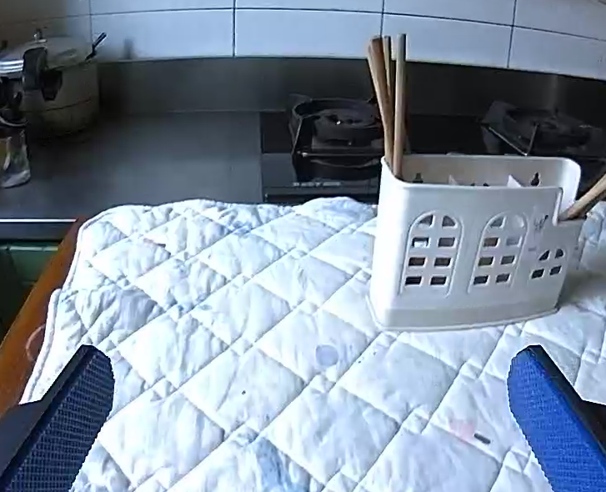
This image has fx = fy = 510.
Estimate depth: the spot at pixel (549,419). 9.0 cm
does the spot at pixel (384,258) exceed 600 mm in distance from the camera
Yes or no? No
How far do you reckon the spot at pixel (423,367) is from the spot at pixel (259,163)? 52.0 cm
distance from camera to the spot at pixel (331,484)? 31.3 cm
